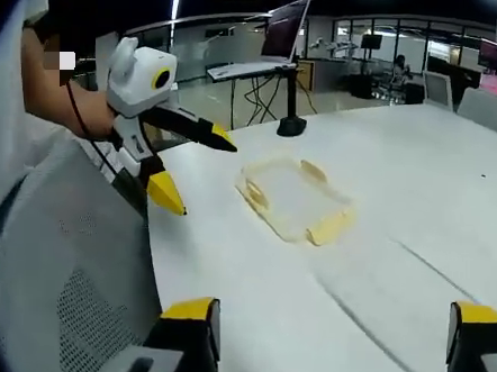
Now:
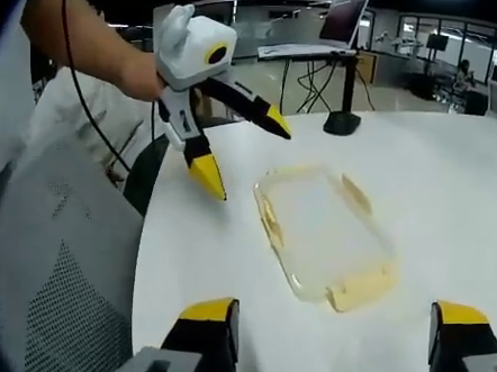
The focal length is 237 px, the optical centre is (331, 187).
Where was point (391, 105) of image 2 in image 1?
[332, 107]
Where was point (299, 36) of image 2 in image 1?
[238, 53]
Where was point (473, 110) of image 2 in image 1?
[412, 101]
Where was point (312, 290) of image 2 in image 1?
[293, 235]
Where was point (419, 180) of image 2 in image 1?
[361, 158]
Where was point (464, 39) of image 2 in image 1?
[398, 35]
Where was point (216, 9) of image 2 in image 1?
[155, 33]
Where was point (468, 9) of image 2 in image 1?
[400, 6]
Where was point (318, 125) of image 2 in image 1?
[271, 130]
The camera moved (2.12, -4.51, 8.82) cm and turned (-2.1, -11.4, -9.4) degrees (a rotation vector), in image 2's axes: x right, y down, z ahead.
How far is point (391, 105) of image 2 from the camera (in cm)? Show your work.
In image 1: (332, 107)
Lens distortion: too large to triangulate
Depth ≈ 333.8 cm
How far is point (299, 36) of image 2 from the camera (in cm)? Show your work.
In image 1: (238, 53)
Lens distortion: too large to triangulate
Depth ≈ 443.9 cm
